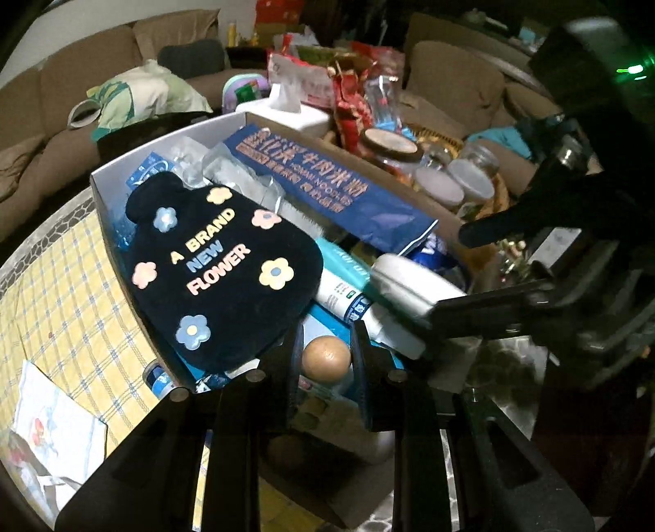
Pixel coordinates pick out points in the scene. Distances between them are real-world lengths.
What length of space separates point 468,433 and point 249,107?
50.7 cm

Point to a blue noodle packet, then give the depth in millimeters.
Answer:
(324, 188), 209 millimeters

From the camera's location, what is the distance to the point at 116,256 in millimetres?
142

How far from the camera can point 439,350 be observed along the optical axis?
0.457 ft

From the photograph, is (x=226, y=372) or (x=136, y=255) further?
(x=136, y=255)

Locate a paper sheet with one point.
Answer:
(53, 426)

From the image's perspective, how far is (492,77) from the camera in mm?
904

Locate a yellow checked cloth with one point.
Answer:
(62,311)

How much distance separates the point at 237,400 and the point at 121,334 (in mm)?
236

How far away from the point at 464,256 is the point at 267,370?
209 mm

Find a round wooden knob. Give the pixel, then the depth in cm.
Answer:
[326, 355], 10.3 cm

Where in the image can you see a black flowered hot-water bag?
(221,266)

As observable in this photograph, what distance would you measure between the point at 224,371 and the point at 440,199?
1.003ft

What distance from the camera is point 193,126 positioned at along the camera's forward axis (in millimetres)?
277

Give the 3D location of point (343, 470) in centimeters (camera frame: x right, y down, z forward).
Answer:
(0.9, 11.2, 10.3)

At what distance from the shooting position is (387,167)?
0.316m

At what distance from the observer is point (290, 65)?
373mm

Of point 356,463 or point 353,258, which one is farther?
point 353,258

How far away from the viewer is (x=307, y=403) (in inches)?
4.47

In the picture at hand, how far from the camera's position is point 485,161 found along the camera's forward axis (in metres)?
0.358

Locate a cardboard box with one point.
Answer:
[98, 184]

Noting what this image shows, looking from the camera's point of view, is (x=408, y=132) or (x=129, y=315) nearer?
(x=129, y=315)

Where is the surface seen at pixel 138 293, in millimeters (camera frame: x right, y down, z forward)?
(-121, 19, 130)
